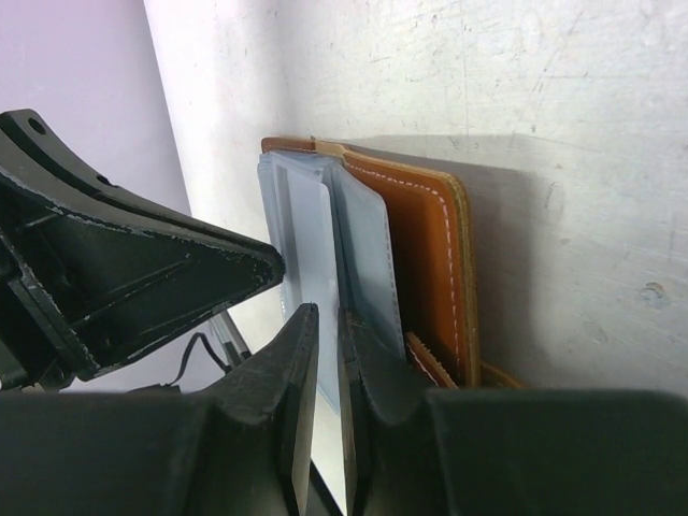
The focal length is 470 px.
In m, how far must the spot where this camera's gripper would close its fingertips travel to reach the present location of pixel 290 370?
0.058

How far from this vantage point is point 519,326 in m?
0.097

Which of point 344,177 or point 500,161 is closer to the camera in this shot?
point 500,161

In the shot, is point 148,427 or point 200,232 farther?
point 200,232

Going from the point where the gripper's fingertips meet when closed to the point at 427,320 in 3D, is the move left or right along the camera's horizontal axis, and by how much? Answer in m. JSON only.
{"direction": "right", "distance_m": 0.026}

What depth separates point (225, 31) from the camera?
259 mm

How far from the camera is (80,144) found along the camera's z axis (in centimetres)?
63.9

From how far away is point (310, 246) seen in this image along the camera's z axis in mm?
158

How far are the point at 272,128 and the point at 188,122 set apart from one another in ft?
1.014

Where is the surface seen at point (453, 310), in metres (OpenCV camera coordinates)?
(0.023, 0.011, 0.100)

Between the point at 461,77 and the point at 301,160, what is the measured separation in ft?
0.229

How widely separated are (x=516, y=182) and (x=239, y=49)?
0.199m

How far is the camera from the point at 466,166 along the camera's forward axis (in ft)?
0.330

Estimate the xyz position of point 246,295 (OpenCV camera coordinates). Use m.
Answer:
(-0.040, 0.015, 0.192)

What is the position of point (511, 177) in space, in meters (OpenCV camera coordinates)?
(0.032, -0.015, 0.090)

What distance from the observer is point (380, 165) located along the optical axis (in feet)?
0.383

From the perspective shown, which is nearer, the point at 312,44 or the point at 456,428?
the point at 456,428

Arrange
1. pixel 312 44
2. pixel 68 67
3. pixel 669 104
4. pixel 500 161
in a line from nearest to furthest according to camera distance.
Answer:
pixel 669 104 < pixel 500 161 < pixel 312 44 < pixel 68 67

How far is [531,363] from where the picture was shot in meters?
0.097

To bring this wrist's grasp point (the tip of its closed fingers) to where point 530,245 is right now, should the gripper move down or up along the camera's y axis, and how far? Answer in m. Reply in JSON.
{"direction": "up", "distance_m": 0.020}

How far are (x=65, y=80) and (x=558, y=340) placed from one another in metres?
0.714

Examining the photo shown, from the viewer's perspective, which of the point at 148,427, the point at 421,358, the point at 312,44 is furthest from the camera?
the point at 312,44

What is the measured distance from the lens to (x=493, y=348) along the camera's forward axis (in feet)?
0.351

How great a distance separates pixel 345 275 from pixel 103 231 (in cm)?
9.2

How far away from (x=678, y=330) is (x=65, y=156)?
20.4 centimetres

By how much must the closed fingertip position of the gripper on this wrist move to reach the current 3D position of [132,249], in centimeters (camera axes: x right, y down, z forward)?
(-7.3, -2.1, 2.3)

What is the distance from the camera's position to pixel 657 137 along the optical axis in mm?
63
